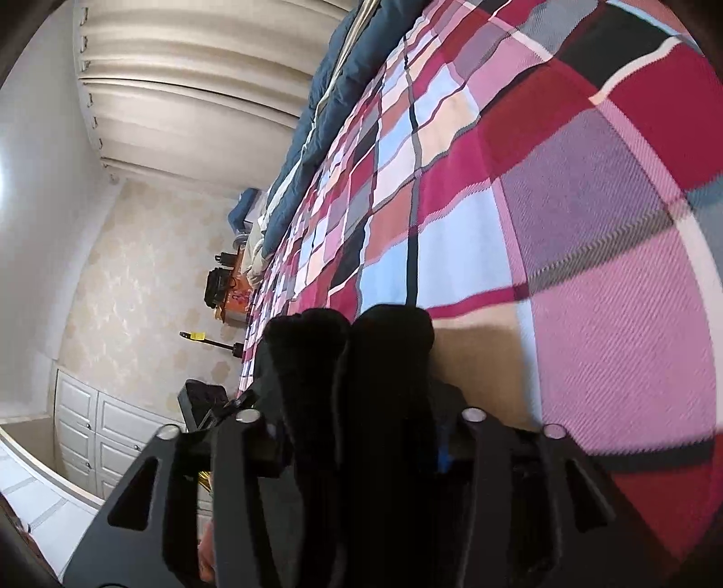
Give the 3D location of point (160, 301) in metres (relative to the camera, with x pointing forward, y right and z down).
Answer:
(1.884, -1.711, 0.083)

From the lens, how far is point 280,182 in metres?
0.902

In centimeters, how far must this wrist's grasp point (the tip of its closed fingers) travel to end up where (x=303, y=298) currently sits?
28.6

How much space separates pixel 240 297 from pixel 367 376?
6.743 feet

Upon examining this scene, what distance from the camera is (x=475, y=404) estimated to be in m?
0.095

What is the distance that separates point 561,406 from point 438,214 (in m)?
0.124

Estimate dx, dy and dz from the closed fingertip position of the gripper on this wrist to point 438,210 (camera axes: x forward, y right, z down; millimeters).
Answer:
(26, 43, -85)

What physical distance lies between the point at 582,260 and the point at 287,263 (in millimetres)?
674

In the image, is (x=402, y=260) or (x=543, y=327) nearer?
(x=543, y=327)

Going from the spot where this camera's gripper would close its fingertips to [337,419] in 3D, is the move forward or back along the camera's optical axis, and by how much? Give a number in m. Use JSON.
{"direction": "back", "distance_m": 0.048}

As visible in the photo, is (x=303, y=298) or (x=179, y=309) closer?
(x=303, y=298)

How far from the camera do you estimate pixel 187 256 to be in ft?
6.794

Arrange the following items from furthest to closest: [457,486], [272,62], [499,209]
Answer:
[272,62]
[499,209]
[457,486]

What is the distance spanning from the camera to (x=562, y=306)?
0.237 feet

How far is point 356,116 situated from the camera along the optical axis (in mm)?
476

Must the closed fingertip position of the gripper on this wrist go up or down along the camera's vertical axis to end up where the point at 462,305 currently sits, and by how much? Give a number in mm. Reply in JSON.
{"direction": "up", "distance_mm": 30}

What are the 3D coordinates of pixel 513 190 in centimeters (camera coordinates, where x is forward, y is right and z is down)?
(10.4, 6.6, -4.5)

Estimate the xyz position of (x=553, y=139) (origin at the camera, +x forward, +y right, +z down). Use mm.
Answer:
(84, 81, -65)

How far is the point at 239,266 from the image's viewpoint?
2.002 metres

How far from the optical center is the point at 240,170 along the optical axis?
5.966 feet

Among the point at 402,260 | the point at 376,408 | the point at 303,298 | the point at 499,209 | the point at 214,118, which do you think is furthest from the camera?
the point at 214,118

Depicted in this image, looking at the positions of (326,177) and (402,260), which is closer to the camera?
(402,260)

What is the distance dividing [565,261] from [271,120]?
1.743 m

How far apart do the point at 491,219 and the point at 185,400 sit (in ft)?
1.252

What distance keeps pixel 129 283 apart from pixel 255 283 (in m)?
1.466

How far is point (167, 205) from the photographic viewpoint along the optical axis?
6.695ft

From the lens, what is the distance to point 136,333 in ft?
5.633
